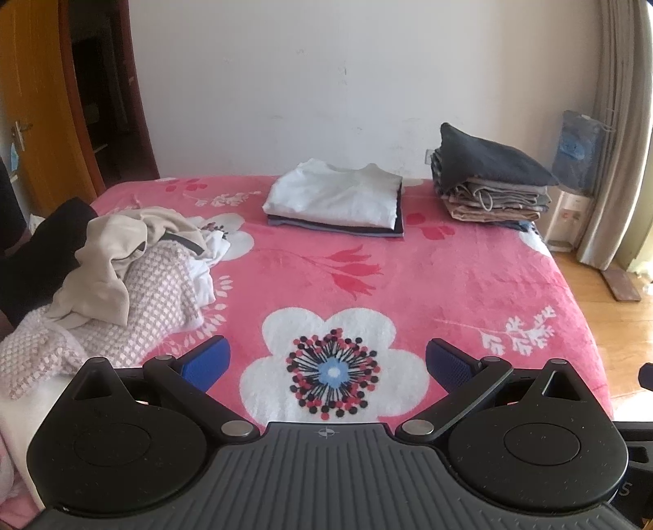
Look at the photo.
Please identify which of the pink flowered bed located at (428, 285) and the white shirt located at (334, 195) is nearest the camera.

pink flowered bed

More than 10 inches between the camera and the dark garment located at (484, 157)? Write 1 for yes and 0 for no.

1

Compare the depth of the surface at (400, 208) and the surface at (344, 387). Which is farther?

surface at (400, 208)

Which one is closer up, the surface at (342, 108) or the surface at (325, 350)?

surface at (325, 350)

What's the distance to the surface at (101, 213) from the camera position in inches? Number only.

29

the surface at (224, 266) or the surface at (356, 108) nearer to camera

surface at (224, 266)

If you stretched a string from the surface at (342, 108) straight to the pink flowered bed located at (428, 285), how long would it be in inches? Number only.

44

